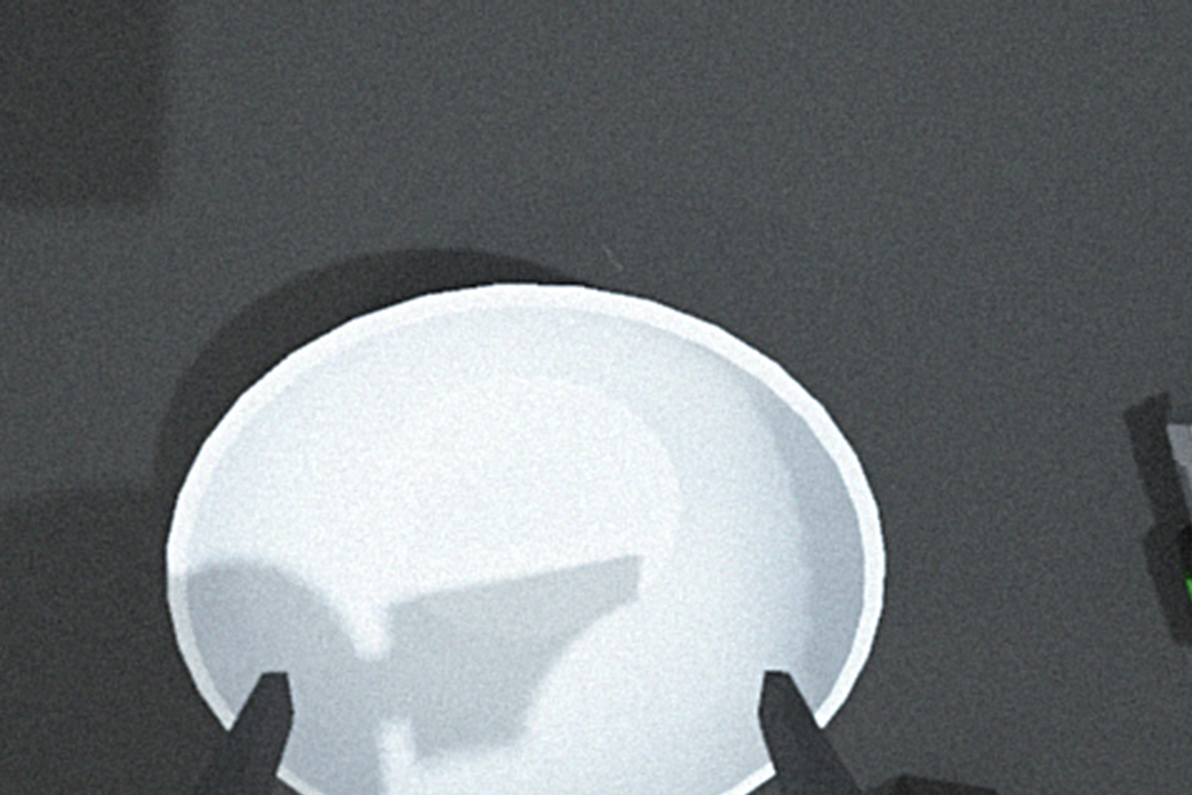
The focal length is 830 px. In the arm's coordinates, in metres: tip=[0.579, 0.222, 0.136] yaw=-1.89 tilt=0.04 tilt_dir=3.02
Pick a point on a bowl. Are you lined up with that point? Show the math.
Bowl: pixel (526, 566)
Spot straight below the gripper: (524, 544)
Gap right in the picture: about 0.001 m
Gap up in the picture: about -0.006 m
Picture right, in the arm's axes = (cos(yaw), sin(yaw)) = (cos(-1.89), sin(-1.89)) = (-0.314, -0.949)
Picture up, in the arm's axes = (-sin(yaw), cos(yaw)) = (0.949, -0.314)
Move = gap right * picture right + gap up * picture up = 0.001 * (-0.314, -0.949) + (-0.006) * (0.949, -0.314) = (-0.006, 0.001) m
Goal = tip + move = (0.579, 0.222) + (-0.006, 0.001) = (0.573, 0.223) m
Distance to move = sqrt((-0.006)^2 + 0.001^2) = 0.006 m
Lined up (within 0.02 m)? 0.006 < 0.02, so yes
